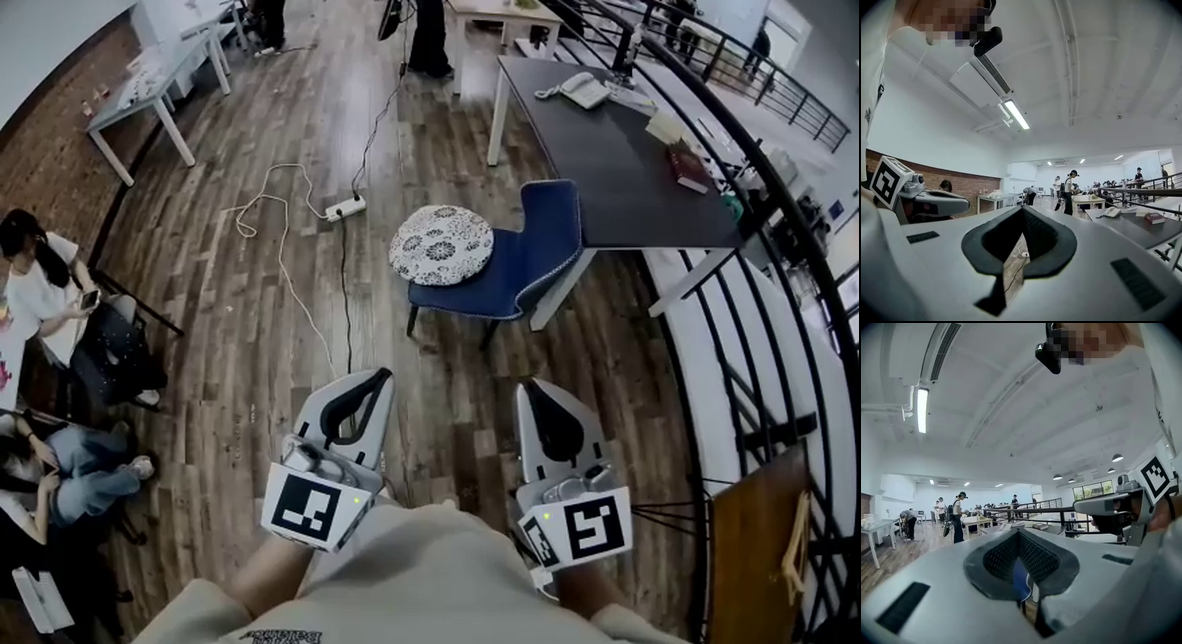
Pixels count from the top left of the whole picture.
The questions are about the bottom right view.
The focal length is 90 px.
If I'm looking through this camera, how far away is the spot at pixel (1051, 434)?
[A] 7 ft [B] 12 ft

[B]

Does the gap between the lens and the spot at pixel (1016, 401) exceed 2.7 ft?
[A] Yes [B] No

[A]

Which is closer to the camera if you compare the spot at pixel (1057, 448) and the spot at pixel (1063, 472)?
[A] the spot at pixel (1057, 448) [B] the spot at pixel (1063, 472)

[A]

I want the one farther from the camera, the spot at pixel (1037, 449) or the spot at pixel (1005, 440).
[A] the spot at pixel (1005, 440) [B] the spot at pixel (1037, 449)

[B]

